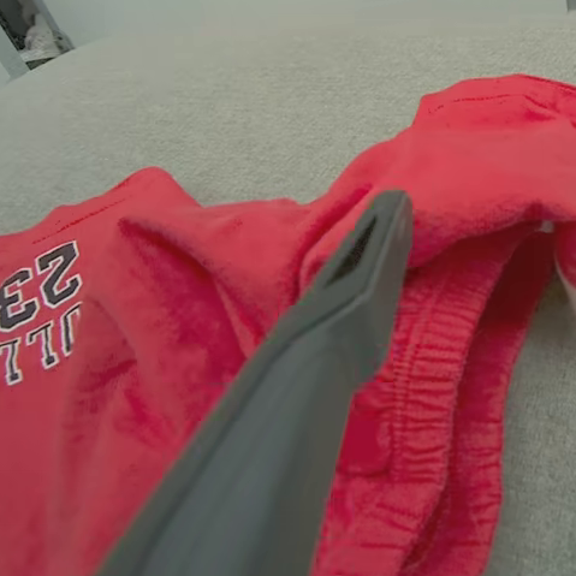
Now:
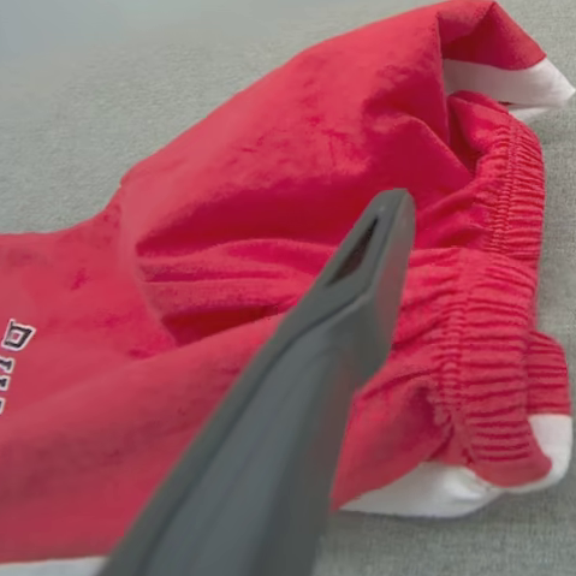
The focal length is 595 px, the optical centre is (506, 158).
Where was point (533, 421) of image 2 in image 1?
out of view
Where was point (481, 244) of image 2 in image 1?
out of view
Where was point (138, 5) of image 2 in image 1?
out of view
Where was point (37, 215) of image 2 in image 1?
[218, 183]
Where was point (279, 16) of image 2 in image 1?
[441, 20]
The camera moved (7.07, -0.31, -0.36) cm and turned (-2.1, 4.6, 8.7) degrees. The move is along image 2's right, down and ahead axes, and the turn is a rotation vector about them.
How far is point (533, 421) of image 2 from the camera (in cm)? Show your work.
Same point in image 1: out of view, so can't triangulate
Depth ≈ 12.8 cm
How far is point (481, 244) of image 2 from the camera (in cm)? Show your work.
Same point in image 1: out of view, so can't triangulate
Depth ≈ 18.4 cm
